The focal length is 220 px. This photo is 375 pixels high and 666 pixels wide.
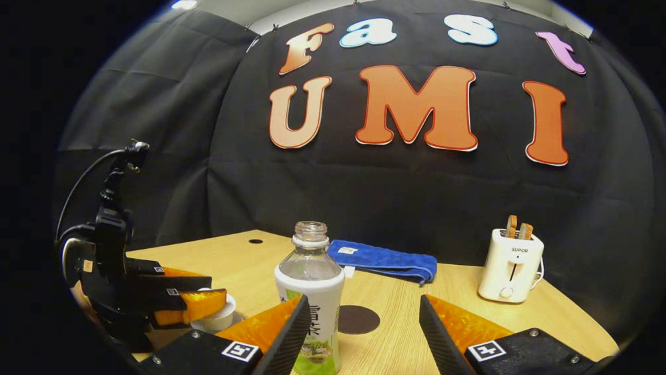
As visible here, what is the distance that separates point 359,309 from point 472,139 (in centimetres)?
52.4

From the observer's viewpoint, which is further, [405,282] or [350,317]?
[405,282]

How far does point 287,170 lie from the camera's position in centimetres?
73.8

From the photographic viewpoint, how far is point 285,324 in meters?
0.096

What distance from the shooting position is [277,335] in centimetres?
8.3

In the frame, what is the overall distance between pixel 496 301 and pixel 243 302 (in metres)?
0.531

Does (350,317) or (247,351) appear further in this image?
(350,317)

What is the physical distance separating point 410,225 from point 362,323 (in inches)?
13.68

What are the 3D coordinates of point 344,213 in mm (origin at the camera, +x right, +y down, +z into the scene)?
(33, 89, 647)

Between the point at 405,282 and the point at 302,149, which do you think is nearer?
the point at 405,282

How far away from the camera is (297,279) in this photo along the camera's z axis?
150mm

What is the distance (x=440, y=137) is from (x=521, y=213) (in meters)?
0.326

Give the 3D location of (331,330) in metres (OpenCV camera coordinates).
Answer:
(-0.007, 0.148, 0.155)

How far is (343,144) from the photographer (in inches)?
25.02

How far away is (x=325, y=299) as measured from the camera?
0.149m

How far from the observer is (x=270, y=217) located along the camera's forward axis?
2.592ft

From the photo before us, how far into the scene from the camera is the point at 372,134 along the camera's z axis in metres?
0.586

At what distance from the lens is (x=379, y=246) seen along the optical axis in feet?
1.967

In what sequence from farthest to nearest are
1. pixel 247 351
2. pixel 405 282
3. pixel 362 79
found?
1. pixel 362 79
2. pixel 405 282
3. pixel 247 351

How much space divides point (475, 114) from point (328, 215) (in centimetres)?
55.7

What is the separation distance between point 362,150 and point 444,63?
1.365 ft

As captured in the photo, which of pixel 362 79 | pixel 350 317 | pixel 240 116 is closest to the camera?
pixel 350 317

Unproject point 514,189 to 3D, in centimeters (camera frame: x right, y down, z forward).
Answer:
(46.7, -0.7, 40.5)
